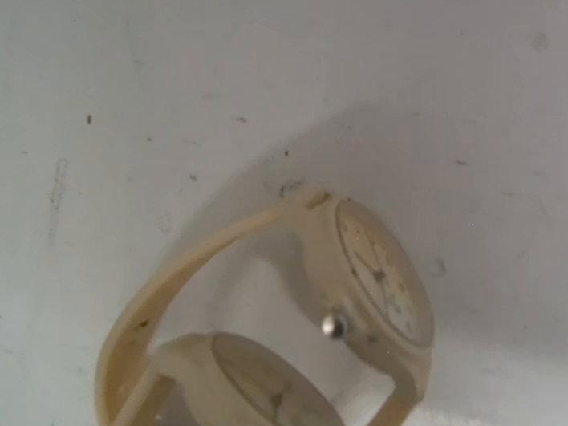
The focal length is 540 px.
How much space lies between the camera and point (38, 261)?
0.13 meters

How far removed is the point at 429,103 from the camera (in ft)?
0.34

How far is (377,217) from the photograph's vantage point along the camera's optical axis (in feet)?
0.36

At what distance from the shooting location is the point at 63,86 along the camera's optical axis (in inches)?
4.95

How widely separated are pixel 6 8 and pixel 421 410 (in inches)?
4.79

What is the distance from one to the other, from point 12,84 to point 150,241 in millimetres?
44

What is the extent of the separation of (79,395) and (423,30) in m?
0.11

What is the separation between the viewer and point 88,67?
124 mm

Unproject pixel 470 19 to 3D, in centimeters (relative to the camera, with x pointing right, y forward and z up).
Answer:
(3.6, 10.0, 3.4)

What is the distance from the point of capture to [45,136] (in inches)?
5.07

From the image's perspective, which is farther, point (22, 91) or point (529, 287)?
point (22, 91)

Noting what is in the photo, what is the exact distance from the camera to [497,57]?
9.9 centimetres

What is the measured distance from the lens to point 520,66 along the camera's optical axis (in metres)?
0.10

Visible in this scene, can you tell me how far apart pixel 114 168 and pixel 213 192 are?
0.076ft

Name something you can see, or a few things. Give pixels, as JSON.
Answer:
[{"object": "cream watch", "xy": [273, 420]}]

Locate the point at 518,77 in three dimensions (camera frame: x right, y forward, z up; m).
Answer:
(0.045, 0.098, 0.024)

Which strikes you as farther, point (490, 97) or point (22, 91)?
point (22, 91)
